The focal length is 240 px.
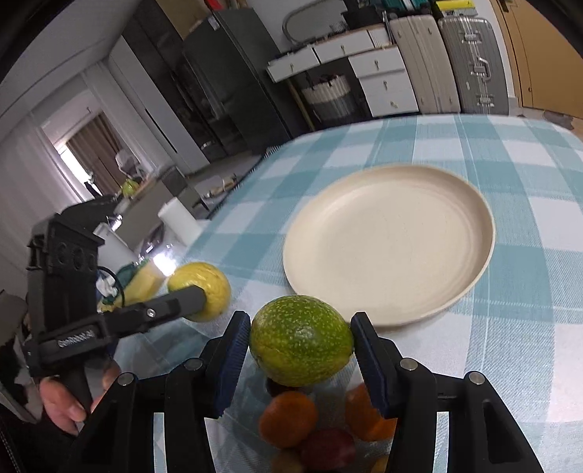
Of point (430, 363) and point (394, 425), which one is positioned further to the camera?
point (430, 363)

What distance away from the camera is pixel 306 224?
268 mm

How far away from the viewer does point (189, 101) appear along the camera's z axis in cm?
221.0

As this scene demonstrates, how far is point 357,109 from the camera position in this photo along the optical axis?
162.6 centimetres

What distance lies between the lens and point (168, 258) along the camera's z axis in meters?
0.678

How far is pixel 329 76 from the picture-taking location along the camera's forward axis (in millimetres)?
1609

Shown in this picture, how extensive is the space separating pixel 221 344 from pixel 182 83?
2.852m

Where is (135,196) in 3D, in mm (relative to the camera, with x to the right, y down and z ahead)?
(-848, -240, 1102)

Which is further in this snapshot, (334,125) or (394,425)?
(334,125)

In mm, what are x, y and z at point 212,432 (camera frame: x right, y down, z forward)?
(-72, 168, 149)

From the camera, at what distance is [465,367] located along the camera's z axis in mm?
108

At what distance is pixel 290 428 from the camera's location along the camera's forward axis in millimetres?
107

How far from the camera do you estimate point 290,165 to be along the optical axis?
1.529ft

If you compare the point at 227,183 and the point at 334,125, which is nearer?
the point at 334,125

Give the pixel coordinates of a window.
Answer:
(76, 165)

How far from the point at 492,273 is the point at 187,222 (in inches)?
26.51

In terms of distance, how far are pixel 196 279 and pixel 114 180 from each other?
503.8 centimetres

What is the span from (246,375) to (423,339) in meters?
0.149
